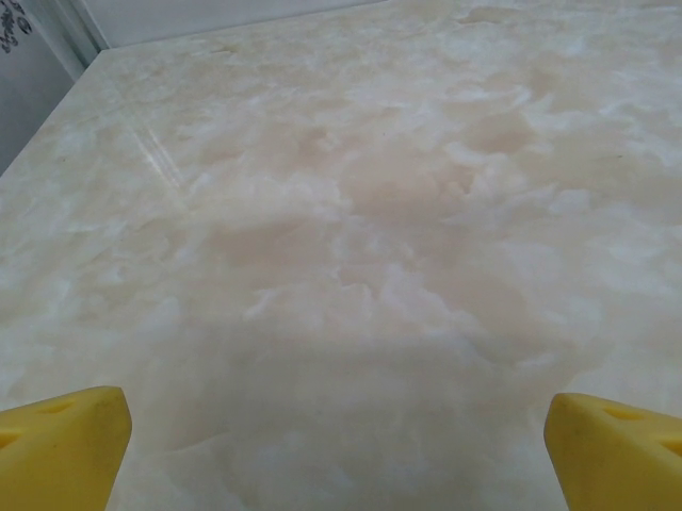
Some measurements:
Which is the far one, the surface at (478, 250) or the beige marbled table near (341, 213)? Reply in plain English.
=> The beige marbled table near (341, 213) is more distant.
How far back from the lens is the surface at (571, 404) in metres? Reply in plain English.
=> It's about 0.085 m away.
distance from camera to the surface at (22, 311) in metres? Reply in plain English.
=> The camera is 0.222 m from the surface at (22, 311).
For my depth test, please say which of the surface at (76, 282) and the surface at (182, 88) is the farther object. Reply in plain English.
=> The surface at (182, 88) is farther.
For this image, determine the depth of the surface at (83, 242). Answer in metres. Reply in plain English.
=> Approximately 0.248 m.
